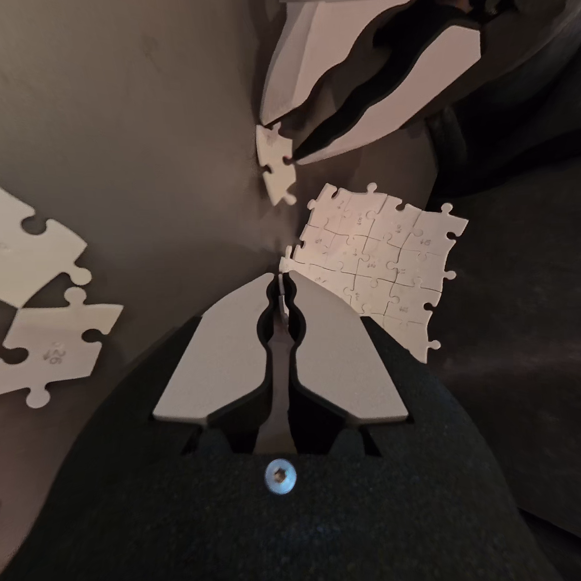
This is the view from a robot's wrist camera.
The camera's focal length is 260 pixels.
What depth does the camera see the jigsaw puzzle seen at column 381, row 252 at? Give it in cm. Roughly 18.2 cm
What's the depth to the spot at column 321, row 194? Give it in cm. Roughly 15.0 cm
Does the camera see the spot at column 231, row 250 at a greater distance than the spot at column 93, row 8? Yes
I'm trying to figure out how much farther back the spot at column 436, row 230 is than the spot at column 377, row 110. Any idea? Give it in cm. Roughly 3.8 cm
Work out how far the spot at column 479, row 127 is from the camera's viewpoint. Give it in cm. Roughly 29.0 cm
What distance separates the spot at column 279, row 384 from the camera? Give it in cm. Roughly 17.3 cm
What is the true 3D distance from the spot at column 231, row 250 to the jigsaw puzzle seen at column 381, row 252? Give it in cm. Roughly 10.5 cm
